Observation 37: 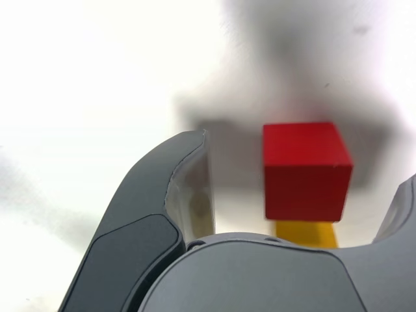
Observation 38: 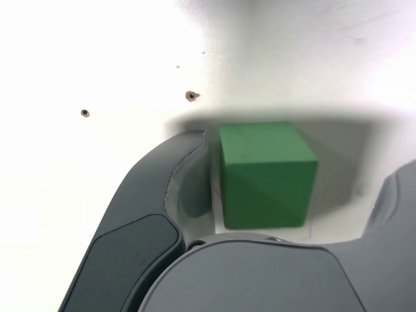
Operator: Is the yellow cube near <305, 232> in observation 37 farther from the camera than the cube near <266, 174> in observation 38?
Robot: Yep.
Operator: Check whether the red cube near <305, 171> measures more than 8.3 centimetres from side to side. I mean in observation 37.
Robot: Nope.
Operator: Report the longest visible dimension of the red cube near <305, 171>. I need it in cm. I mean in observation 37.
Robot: Around 5.4 centimetres.
